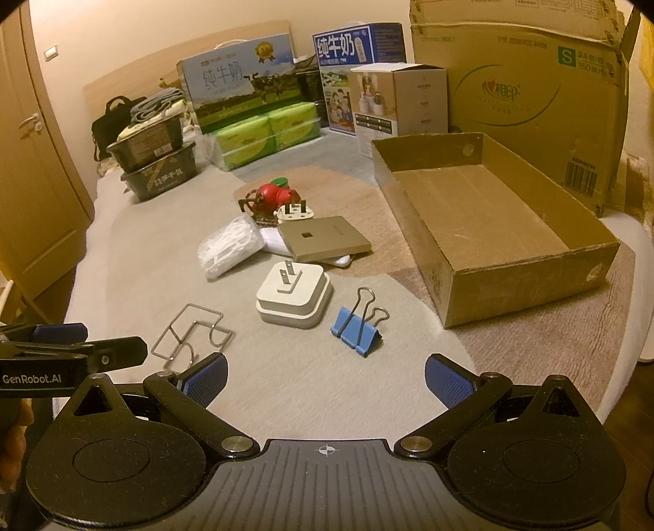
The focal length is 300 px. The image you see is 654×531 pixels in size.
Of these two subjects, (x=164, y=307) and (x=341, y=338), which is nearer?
(x=341, y=338)

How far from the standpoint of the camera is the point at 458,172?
471mm

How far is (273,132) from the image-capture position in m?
0.652

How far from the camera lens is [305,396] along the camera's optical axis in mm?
235

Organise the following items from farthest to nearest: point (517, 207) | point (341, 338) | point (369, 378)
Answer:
point (517, 207)
point (341, 338)
point (369, 378)

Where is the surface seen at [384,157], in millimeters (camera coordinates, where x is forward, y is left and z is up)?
(477, -98, 210)

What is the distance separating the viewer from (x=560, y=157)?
13.47 inches

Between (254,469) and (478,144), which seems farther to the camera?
(478,144)

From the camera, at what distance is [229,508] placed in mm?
39

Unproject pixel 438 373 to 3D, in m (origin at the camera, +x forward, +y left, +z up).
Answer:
(0.114, -0.046, -0.037)

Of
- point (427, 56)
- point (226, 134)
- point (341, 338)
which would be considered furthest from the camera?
point (226, 134)

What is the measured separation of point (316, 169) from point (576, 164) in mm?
468

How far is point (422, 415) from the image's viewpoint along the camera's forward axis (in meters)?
0.206

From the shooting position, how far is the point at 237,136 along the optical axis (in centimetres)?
60.9

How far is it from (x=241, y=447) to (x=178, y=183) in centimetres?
75.3

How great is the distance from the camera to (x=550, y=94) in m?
0.295

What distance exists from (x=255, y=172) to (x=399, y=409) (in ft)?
1.811

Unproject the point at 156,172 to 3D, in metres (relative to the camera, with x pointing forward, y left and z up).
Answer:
(0.613, 0.403, 0.261)

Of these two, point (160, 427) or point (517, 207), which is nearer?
point (160, 427)

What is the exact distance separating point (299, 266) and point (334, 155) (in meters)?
0.394

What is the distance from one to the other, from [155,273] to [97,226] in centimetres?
42.4

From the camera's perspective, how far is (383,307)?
0.289 m

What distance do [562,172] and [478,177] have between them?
0.153 m
